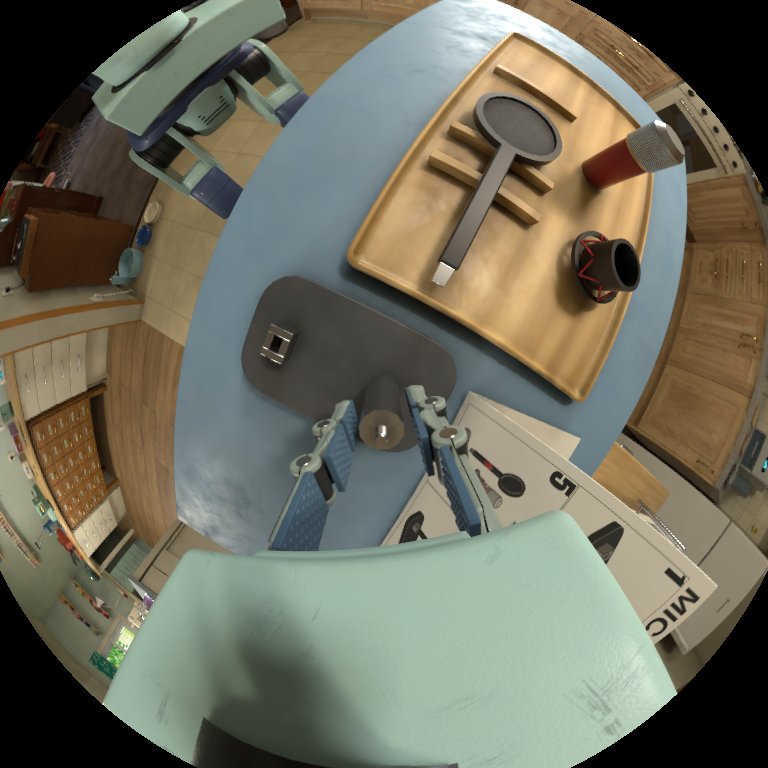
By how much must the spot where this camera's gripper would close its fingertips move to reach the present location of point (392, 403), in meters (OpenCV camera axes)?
(0.007, -0.012, -0.003)

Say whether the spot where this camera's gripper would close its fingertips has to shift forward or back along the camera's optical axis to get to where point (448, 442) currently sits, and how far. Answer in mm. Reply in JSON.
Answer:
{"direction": "back", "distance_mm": 66}

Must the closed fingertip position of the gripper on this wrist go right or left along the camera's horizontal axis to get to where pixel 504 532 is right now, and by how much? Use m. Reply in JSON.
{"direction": "right", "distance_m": 0.023}

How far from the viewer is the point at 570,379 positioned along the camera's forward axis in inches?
9.52

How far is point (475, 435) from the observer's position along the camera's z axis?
0.232m

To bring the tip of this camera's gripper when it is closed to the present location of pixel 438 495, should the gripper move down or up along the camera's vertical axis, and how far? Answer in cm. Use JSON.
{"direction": "down", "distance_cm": 9.5}

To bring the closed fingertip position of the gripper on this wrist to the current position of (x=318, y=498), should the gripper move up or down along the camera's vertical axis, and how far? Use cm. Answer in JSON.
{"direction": "down", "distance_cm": 2.6}

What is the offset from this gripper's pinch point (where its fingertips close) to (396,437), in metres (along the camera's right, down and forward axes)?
(0.009, 0.008, -0.012)

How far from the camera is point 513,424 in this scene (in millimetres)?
201

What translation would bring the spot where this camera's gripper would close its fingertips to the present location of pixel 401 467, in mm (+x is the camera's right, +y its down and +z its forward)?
(21, 70, 111)

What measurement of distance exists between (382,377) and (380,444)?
0.278 ft

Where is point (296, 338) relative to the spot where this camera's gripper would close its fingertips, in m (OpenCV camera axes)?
(-0.075, -0.064, 0.046)

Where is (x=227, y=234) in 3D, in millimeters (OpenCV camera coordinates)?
(-164, -156, 203)

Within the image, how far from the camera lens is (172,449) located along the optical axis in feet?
4.234

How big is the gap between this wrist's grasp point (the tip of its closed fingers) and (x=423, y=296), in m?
0.111

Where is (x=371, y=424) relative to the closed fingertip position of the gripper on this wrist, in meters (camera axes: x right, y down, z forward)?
(-0.006, 0.000, -0.015)

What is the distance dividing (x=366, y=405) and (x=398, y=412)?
0.023 metres

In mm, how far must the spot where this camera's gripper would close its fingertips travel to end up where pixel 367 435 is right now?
17

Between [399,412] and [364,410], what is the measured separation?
0.022m

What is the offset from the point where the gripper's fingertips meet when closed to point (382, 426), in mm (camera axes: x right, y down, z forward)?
(1, 1, -17)
